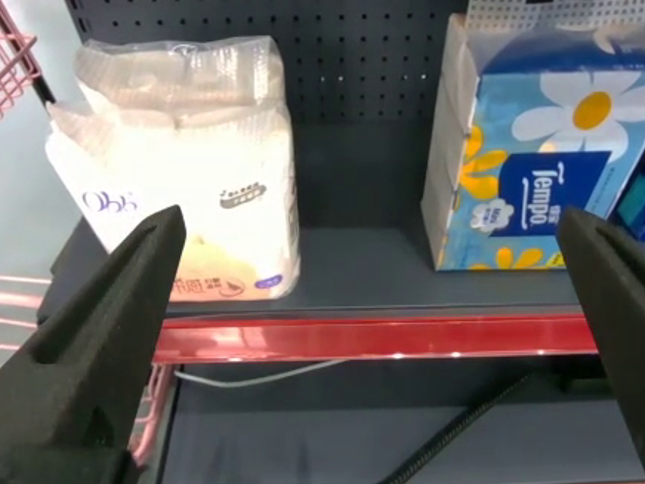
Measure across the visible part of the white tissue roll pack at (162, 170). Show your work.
True size ≈ 15.9 cm
Edges: (59, 173), (294, 167)
Apparent size = √((294 - 59)² + (173 - 167)²) = 235 px
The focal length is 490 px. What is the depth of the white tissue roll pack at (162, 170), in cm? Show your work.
Depth = focal length · true size / apparent size = 490 · 15.9 / 235 = 33.2 cm
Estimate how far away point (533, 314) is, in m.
0.424
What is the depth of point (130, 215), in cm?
34.4
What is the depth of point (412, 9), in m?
0.513
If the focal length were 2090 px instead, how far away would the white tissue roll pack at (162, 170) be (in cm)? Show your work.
Depth = focal length · true size / apparent size = 2090 · 15.9 / 235 = 141.4 cm
